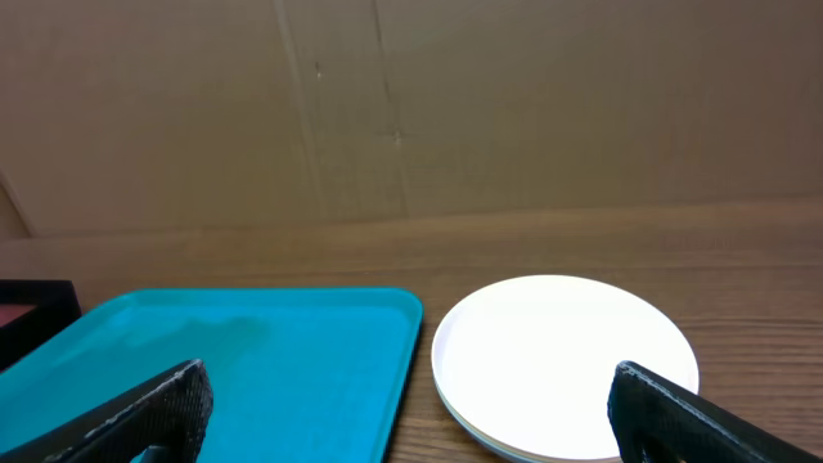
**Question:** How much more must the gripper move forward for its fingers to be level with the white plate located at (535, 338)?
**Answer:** Still 21.2 centimeters.

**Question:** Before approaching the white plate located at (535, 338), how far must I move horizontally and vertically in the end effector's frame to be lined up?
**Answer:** Move the gripper 10.7 centimeters right and 15.9 centimeters down.

